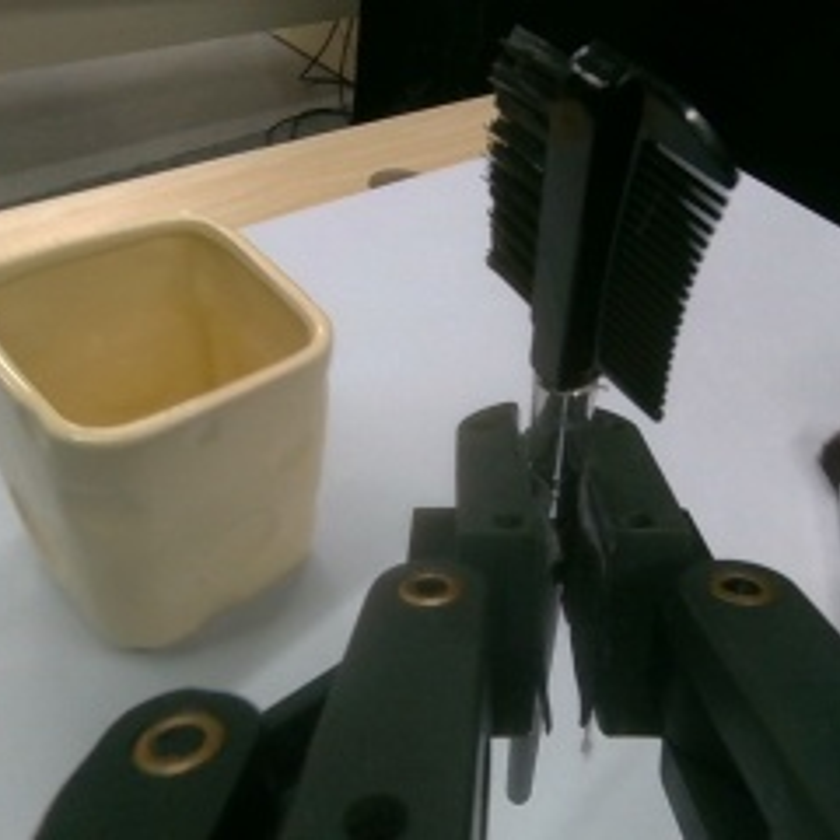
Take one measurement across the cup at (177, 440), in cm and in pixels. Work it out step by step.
Actual size ≈ 12.4 cm
Endpoints: (108, 232), (232, 604)
Size in pixels = sqrt((232 - 108)^2 + (604 - 232)^2) = 392 px
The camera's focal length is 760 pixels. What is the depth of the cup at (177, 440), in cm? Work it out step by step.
Depth = focal length * actual size / size in pixels = 760 * 12.4 / 392 = 24.0 cm
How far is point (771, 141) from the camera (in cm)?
106.7
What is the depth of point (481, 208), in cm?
48.7
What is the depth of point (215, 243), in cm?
23.7
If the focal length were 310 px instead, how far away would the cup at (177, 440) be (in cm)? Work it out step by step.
Depth = focal length * actual size / size in pixels = 310 * 12.4 / 392 = 9.8 cm
